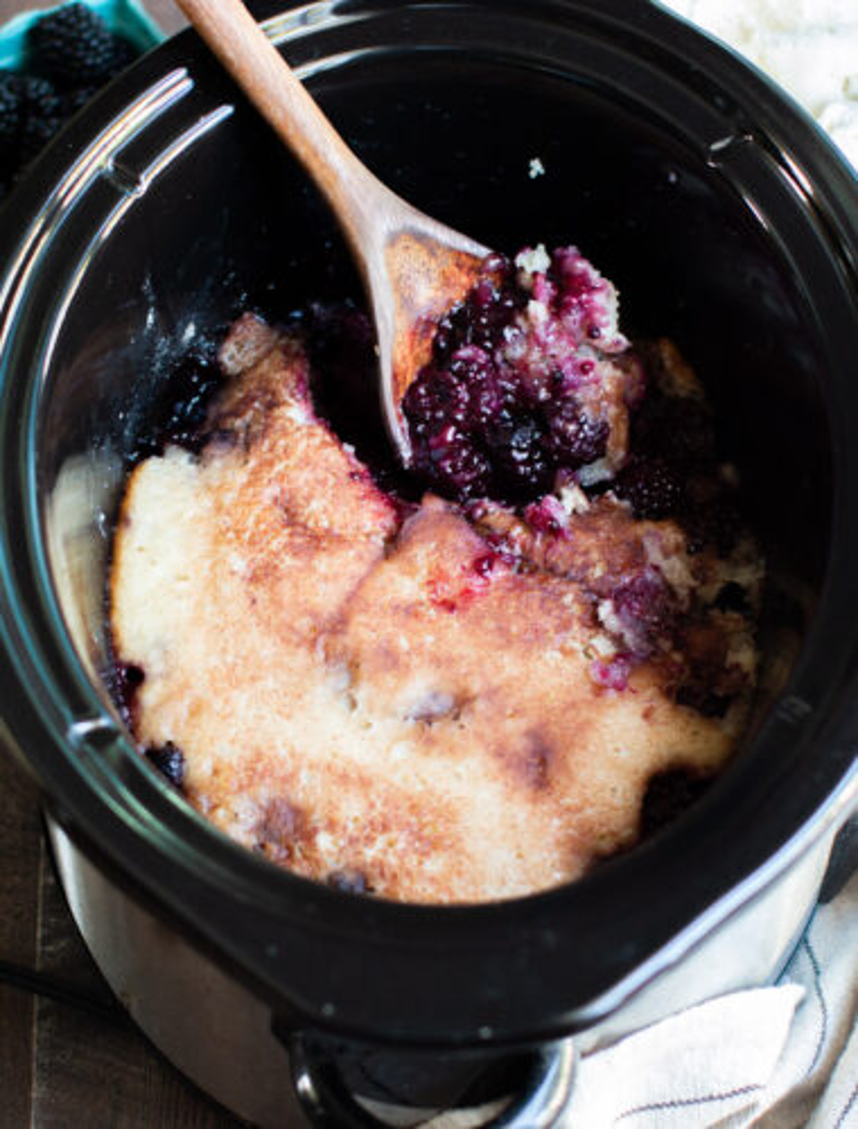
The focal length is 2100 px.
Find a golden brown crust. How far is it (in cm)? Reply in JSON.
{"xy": [382, 658], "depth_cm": 63.2}
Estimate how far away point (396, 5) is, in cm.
66.3
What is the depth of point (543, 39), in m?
0.660
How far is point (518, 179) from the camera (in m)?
0.703
